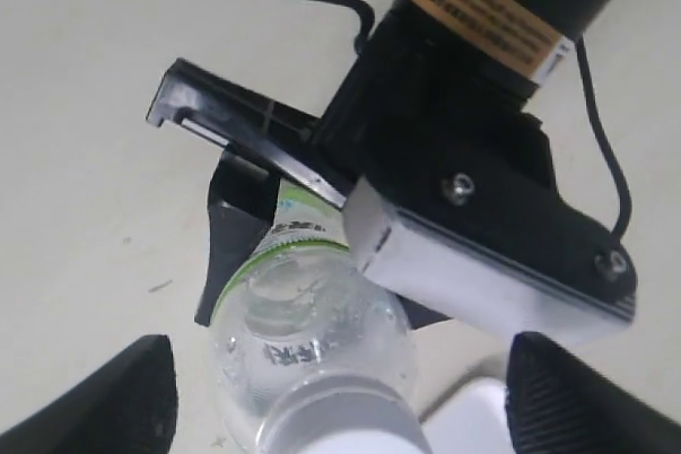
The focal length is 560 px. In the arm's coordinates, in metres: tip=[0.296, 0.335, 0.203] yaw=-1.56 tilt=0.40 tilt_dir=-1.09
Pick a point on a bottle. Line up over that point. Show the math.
Bottle: at (314, 366)
Going straight down, the gripper lands at: (295, 320)
Offset right in the picture ≈ 0.000 m
Offset up in the picture ≈ -0.007 m
Picture right, in the arm's axes = (cos(yaw), sin(yaw)) = (cos(-1.56), sin(-1.56)) = (0.011, -1.000)
Picture up, in the arm's axes = (-sin(yaw), cos(yaw)) = (1.000, 0.011)
Move = offset right × picture right + offset up × picture up = 0.000 × (0.011, -1.000) + (-0.007) × (1.000, 0.011) = (-0.007, 0.000) m
Goal = tip + move = (0.296, 0.335) + (-0.007, 0.000) = (0.289, 0.335) m
Distance to move = √((-0.007)² + 0.000²) = 0.007 m
Lined up before the move (within 0.02 m)? 0.007 < 0.02, so yes
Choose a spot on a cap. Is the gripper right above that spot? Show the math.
Cap: at (342, 447)
Going straight down, the gripper lands at: (295, 320)
Offset right in the picture ≈ -0.003 m
Offset up in the picture ≈ -0.013 m
Picture right, in the arm's axes = (cos(yaw), sin(yaw)) = (cos(-1.56), sin(-1.56)) = (0.011, -1.000)
Picture up, in the arm's axes = (-sin(yaw), cos(yaw)) = (1.000, 0.011)
Move = offset right × picture right + offset up × picture up = -0.003 × (0.011, -1.000) + (-0.013) × (1.000, 0.011) = (-0.013, 0.003) m
Goal = tip + move = (0.296, 0.335) + (-0.013, 0.003) = (0.283, 0.338) m
Distance to move = √((-0.013)² + 0.003²) = 0.013 m
Lined up (within 0.02 m)? 0.013 < 0.02, so yes
